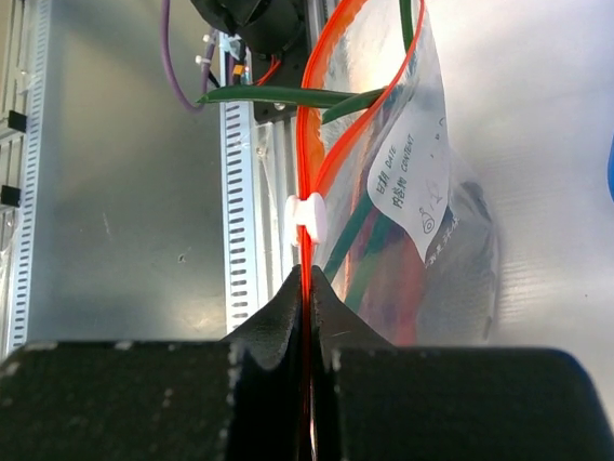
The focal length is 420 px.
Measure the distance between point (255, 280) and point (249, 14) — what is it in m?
0.247

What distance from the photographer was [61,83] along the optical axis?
2.094 ft

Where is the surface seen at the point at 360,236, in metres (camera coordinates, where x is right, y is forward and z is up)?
(0.021, 0.168, -0.002)

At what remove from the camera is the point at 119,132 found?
561mm

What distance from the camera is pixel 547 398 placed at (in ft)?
0.105

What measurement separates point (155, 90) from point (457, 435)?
58.8 centimetres

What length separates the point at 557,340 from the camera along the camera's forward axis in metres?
0.310

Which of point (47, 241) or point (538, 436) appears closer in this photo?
point (538, 436)

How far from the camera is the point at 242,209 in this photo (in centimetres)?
45.3

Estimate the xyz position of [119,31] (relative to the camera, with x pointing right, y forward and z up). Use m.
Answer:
(-0.268, 0.599, 0.284)

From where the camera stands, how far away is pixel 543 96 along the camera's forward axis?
344mm

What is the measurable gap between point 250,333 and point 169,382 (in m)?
0.056

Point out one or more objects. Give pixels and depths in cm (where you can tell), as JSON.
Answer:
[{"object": "green onion", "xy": [281, 96]}, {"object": "zipper", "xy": [305, 173], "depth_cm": 13.9}, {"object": "zip-top bag", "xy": [431, 185], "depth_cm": 21.6}, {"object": "white slider", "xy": [306, 215], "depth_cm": 12.8}]

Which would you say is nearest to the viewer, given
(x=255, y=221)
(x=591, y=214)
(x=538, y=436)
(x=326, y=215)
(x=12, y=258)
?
(x=538, y=436)

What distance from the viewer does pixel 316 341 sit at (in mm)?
86

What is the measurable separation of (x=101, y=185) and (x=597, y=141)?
548mm

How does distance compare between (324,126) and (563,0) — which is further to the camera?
(563,0)

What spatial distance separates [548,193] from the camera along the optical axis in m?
0.330
